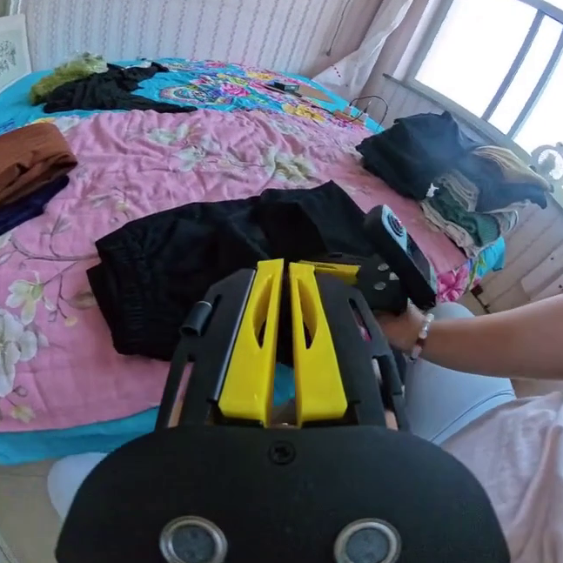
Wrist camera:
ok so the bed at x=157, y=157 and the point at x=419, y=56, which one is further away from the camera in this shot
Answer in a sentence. The point at x=419, y=56 sits farther back.
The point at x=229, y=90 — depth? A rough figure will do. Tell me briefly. Looks like 1039 millimeters.
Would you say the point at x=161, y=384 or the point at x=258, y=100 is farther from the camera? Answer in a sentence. The farther one is the point at x=258, y=100.
